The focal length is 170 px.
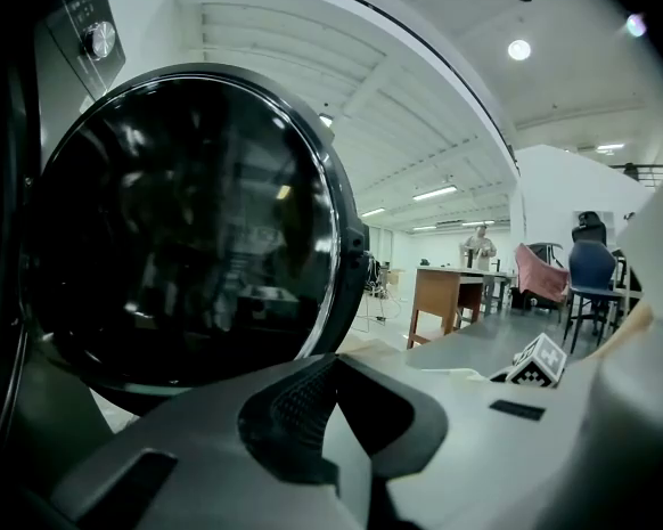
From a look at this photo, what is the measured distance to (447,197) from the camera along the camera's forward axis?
13.822ft

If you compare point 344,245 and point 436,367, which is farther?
point 436,367

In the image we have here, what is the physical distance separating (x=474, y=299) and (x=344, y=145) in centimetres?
321.6

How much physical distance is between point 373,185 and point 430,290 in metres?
4.033

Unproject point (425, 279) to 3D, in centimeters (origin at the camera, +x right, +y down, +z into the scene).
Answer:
(76.5, 11.8, 129.6)

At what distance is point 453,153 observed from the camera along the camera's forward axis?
2.378 m

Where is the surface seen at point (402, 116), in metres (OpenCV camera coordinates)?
(1.041, -2.195, 1.985)

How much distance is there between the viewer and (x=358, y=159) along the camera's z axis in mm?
3295

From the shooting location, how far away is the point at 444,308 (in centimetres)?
112.1

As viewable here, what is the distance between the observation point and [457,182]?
3.422 metres

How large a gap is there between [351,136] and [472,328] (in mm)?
3239

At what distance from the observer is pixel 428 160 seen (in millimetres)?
2884

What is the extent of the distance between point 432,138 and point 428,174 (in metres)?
1.210

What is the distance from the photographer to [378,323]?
220.0 cm

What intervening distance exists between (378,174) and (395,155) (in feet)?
2.909

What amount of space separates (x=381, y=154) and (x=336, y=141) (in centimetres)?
92.3

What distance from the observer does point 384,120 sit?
212.7 cm

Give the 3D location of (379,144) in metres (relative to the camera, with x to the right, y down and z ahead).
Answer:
(0.876, -2.211, 2.722)

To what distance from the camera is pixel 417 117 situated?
194.2 cm
